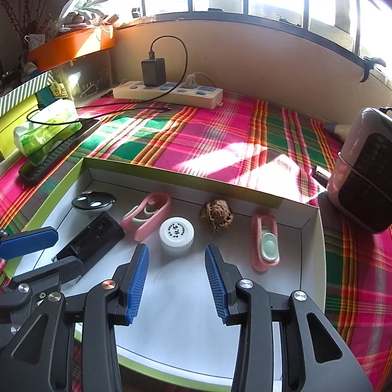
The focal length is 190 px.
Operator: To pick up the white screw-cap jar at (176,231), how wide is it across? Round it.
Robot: Approx. 3 centimetres
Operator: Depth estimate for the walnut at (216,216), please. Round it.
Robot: Approx. 14 centimetres
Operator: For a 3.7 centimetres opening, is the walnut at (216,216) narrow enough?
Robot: Yes
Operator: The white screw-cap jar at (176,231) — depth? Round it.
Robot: Approx. 14 centimetres
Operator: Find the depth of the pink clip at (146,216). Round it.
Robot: Approx. 16 centimetres
